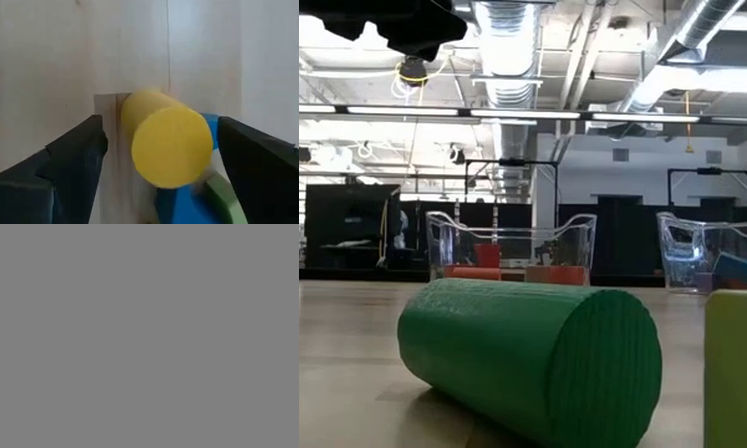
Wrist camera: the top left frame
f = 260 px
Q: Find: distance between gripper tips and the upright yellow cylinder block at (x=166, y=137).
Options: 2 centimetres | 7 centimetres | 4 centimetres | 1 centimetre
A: 2 centimetres
